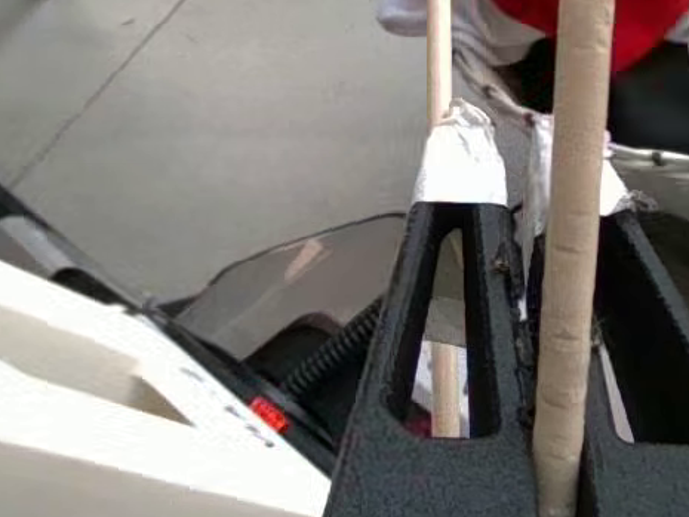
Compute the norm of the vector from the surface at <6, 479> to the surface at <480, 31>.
49.1 centimeters
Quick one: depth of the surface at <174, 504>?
29.7 centimeters
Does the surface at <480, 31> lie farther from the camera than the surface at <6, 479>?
yes
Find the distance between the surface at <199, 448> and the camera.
34.2 centimeters
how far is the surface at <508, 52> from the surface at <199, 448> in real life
42.5 centimeters
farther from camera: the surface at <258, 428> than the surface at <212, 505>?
yes
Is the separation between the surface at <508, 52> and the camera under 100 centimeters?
yes
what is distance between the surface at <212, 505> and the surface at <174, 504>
1.7 centimeters
